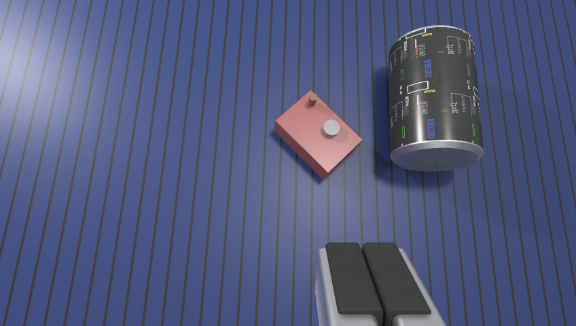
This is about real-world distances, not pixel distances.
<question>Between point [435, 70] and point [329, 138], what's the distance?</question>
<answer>10cm.</answer>
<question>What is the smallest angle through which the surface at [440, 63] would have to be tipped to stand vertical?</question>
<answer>77 degrees.</answer>
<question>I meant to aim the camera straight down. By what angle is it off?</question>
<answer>17 degrees.</answer>
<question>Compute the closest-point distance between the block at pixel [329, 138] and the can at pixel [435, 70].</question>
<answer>2cm.</answer>
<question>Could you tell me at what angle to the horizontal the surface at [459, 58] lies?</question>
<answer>11 degrees.</answer>
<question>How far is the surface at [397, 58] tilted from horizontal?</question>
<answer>74 degrees.</answer>
